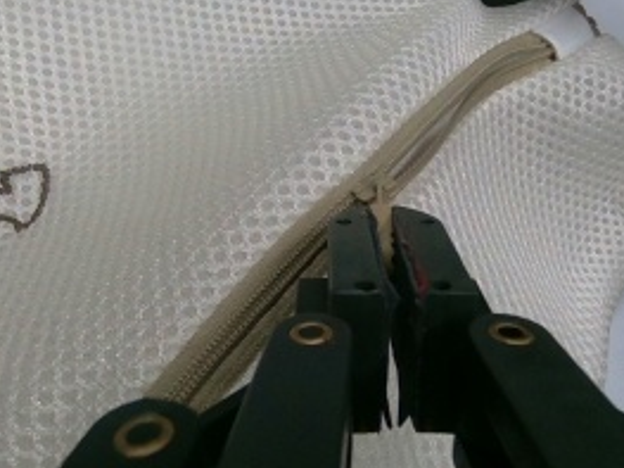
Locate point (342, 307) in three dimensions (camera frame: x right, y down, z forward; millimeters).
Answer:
(5, 11, 78)

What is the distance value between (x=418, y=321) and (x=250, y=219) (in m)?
0.05

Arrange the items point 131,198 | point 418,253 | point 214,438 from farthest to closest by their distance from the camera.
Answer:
point 131,198
point 418,253
point 214,438

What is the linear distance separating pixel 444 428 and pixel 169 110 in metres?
0.15

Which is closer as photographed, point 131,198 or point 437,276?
point 437,276

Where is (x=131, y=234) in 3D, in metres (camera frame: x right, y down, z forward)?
(-0.044, 0.000, 0.127)

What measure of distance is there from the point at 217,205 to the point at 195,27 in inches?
4.14

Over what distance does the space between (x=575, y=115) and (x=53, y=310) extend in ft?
0.60

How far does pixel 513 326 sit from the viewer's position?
0.07 meters

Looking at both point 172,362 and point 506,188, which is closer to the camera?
point 172,362

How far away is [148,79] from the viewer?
18.9 centimetres

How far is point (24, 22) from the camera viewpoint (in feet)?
0.58

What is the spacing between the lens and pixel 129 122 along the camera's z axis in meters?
0.18

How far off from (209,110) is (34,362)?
0.11 m

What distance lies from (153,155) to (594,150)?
0.16 meters

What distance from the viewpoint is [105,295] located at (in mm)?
108

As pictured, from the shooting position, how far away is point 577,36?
21.2cm

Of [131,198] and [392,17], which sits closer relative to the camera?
[131,198]

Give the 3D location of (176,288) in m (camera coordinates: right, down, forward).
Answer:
(-0.027, 0.011, 0.104)

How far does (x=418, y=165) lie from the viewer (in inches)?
6.19

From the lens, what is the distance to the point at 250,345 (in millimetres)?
105

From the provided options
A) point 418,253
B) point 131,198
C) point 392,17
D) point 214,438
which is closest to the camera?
point 214,438

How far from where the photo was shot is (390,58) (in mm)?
164
